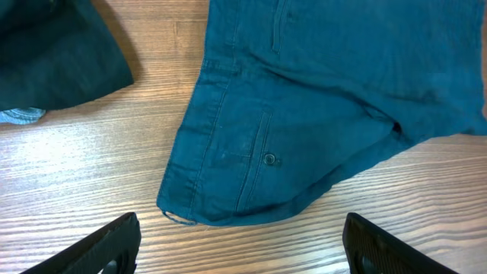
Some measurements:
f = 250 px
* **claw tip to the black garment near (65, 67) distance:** 9.6 in
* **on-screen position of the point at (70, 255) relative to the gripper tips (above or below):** below
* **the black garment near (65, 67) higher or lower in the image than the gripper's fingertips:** higher
